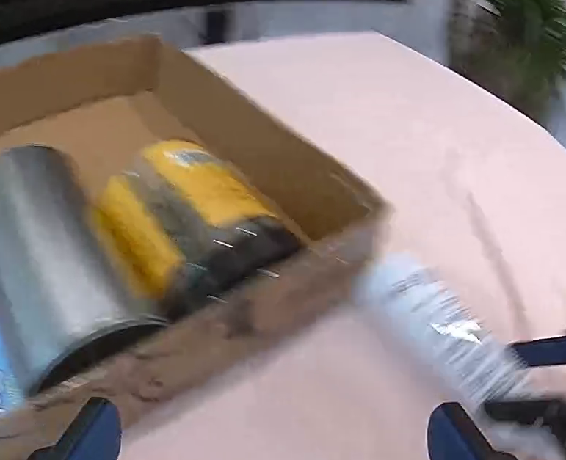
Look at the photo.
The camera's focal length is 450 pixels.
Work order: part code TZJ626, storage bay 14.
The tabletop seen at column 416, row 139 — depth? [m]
0.512 m, roughly.
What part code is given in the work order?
The part code is TZJ626.
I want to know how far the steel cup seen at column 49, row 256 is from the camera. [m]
It's 0.226 m away.
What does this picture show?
It shows a cardboard box with a silver cylinder and a yellow and dark object inside, next to a blurry whitish object on a pale pink surface.
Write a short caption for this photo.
An open cardboard box of cylindrical items on a pale pink table.
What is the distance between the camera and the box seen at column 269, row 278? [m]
It's roughly 0.221 m from the lens.
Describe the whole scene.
An open cardboard box sits on a pale pink surface, holding a silver metal cylinder and a yellow and dark cylindrical object. To the right of the box is a blurry, clear or whitish object with a dark item touching or near it. Some green leaves show in the top right corner, and dark gripper tips show along the bottom edge.
